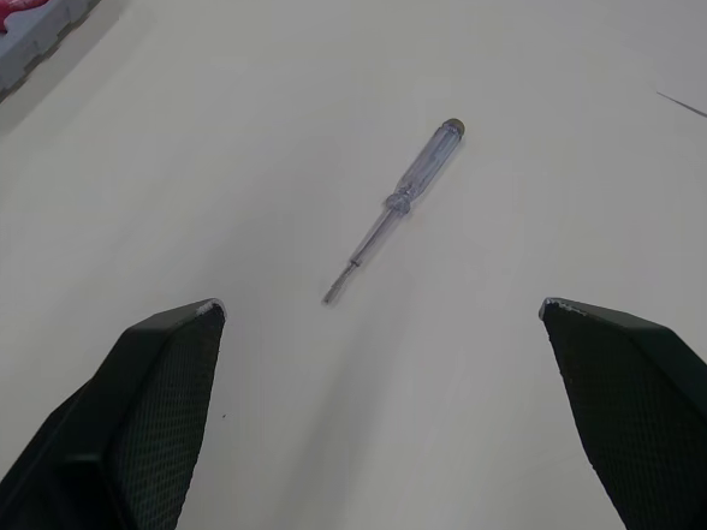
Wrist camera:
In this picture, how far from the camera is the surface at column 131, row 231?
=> It's roughly 8.4 inches from the lens.
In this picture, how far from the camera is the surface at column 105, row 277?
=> It's roughly 8.0 inches from the lens.
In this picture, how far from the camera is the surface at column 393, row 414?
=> It's roughly 8.2 inches from the lens.
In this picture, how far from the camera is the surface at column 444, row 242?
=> It's roughly 9.7 inches from the lens.
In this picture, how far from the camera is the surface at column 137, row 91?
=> It's roughly 9.5 inches from the lens.
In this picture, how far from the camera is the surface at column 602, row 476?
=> It's roughly 3.1 inches from the lens.
